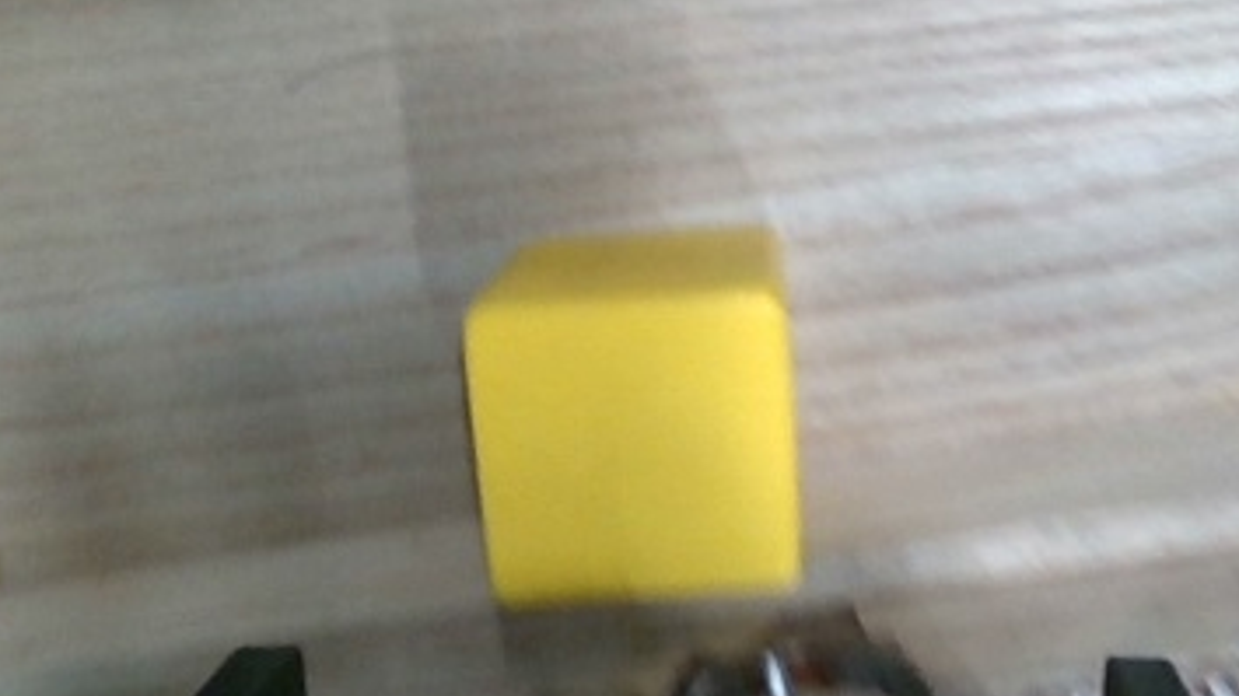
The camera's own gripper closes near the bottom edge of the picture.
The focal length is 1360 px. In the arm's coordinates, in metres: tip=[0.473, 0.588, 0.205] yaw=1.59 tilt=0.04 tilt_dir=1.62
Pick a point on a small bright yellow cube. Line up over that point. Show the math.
Small bright yellow cube: pixel (631, 386)
Where the gripper would land: (722, 548)
Offset right in the image ≈ -0.012 m
Offset up in the image ≈ 0.026 m
Image right, in the arm's axes = (cos(yaw), sin(yaw)) = (cos(1.59), sin(1.59)) = (-0.019, 1.000)
Image up, in the arm's axes = (-sin(yaw), cos(yaw)) = (-1.000, -0.019)
Move = offset right * image right + offset up * image up = -0.012 * (-0.019, 1.000) + 0.026 * (-1.000, -0.019) = (-0.026, -0.012) m
New position = tip + move = (0.473, 0.588) + (-0.026, -0.012) = (0.447, 0.576) m
Distance to move = sqrt((-0.026)^2 + (-0.012)^2) = 0.029 m
Lined up before the move (within 0.02 m)? 0.029 >= 0.02, so no
